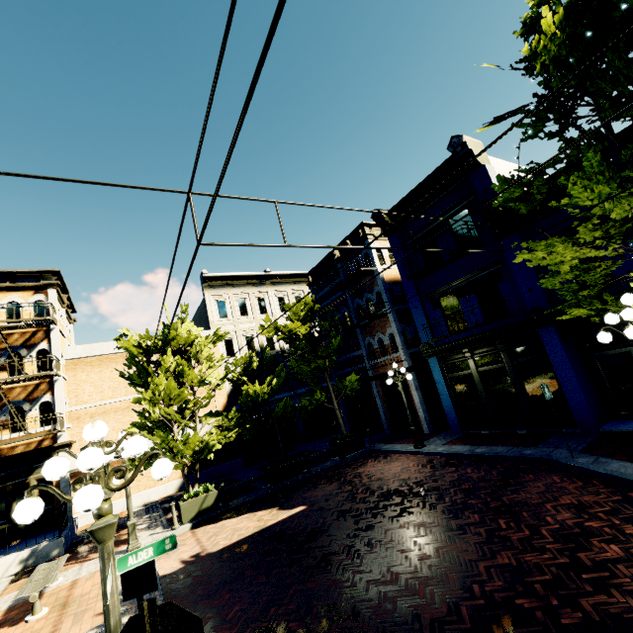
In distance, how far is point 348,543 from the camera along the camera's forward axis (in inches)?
290

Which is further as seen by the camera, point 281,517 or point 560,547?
point 281,517

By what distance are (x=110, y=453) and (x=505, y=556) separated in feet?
21.4

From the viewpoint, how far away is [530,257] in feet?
23.2

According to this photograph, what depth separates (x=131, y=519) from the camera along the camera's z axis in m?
10.3

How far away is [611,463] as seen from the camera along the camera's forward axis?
7.62 m

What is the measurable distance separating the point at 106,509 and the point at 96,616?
5970 millimetres

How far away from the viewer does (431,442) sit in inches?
545

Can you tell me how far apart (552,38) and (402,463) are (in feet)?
41.6

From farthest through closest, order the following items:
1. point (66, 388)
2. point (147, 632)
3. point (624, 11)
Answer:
point (66, 388) > point (624, 11) > point (147, 632)

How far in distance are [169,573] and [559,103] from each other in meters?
15.2

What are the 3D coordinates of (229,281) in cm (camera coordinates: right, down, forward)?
(-671, -272, 2453)

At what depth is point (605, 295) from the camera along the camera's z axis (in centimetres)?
718

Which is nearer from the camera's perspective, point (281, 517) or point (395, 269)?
point (281, 517)

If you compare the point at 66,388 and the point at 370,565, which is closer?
the point at 370,565

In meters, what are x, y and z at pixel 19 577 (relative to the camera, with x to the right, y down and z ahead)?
(-9.87, 8.66, 10.52)

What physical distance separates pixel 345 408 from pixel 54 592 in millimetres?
16306

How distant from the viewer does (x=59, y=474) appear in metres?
3.42

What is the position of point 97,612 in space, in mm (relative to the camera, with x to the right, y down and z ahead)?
(-4813, 6508, 6953)

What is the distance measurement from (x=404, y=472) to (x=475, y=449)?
2.68 meters

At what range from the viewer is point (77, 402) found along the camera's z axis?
56.1ft

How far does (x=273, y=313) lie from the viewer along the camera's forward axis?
2553 cm

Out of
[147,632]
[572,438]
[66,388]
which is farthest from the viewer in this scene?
[66,388]
